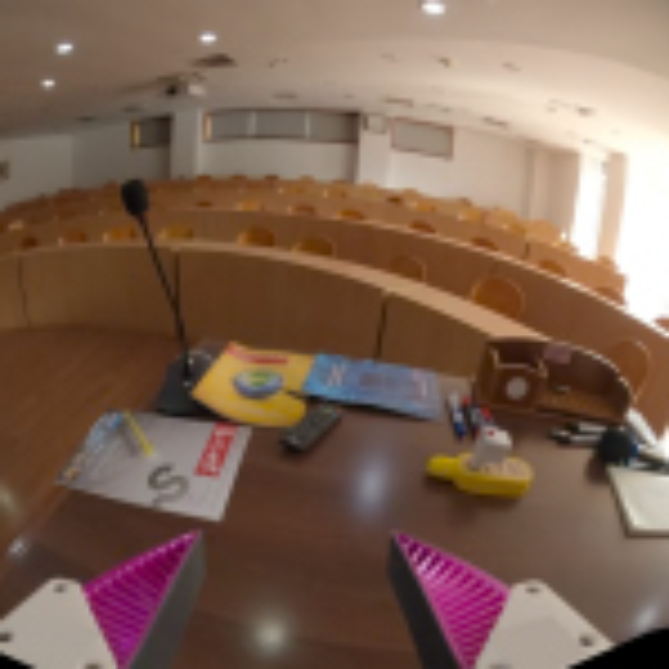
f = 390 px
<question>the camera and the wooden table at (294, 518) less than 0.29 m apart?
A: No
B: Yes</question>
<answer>A: No</answer>
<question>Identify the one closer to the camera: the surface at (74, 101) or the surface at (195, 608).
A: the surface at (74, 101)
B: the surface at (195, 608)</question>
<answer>B: the surface at (195, 608)</answer>
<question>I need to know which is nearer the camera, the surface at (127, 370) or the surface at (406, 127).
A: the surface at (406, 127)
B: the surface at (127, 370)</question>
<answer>B: the surface at (127, 370)</answer>
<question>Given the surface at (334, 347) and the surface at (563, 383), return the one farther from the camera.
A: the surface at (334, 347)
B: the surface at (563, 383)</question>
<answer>A: the surface at (334, 347)</answer>
